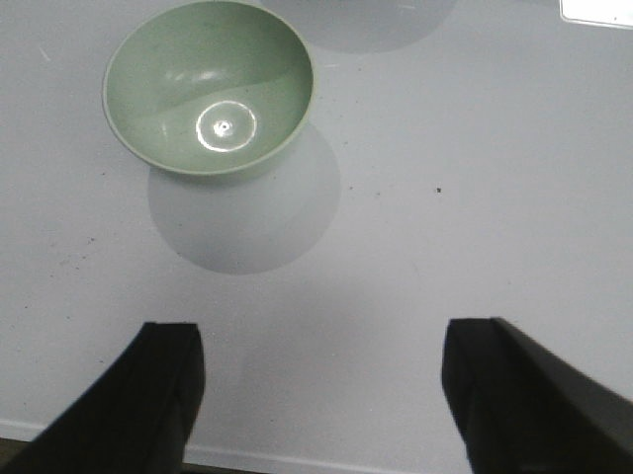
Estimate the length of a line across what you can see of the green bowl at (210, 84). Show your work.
True span ≈ 13.2 cm
Opposite edges: (104, 87), (313, 87)
Span in the image = 313 - 104 = 209 px
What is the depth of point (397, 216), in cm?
34.1
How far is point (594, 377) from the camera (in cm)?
30.3
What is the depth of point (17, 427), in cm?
28.7
